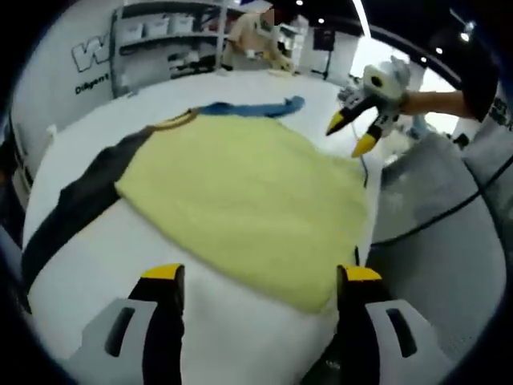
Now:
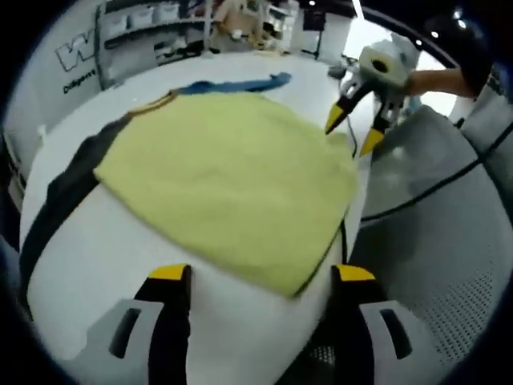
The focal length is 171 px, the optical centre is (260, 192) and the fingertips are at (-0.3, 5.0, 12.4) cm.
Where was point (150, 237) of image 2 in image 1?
[173, 253]
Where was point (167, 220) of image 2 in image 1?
[190, 239]
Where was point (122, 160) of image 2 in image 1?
[143, 175]
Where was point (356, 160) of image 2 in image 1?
[366, 189]
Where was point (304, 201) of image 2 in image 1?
[321, 229]
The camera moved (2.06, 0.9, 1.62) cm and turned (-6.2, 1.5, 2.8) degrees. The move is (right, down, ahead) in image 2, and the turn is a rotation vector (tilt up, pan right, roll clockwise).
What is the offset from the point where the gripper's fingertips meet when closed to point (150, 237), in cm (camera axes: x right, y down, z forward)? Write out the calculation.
Match in image 1: (173, 253)
Lens distortion: too large to triangulate
Depth by eye ≈ 13.1 cm
Right of the camera ≈ -10.2 cm
Down from the camera ≈ 4.1 cm
Offset = (right, down, depth) - fingertips = (-10.2, 4.1, 13.1) - (-0.3, 5.0, 12.4) = (-9.9, -0.9, 0.7) cm
Between the fingers? no
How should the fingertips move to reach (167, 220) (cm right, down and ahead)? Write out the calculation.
Match in image 1: (190, 239)
Lens distortion: too large to triangulate
Depth by eye ≈ 14.2 cm
Right of the camera ≈ -8.7 cm
Down from the camera ≈ 2.6 cm
Offset = (right, down, depth) - fingertips = (-8.7, 2.6, 14.2) - (-0.3, 5.0, 12.4) = (-8.4, -2.4, 1.8) cm
Between the fingers? no
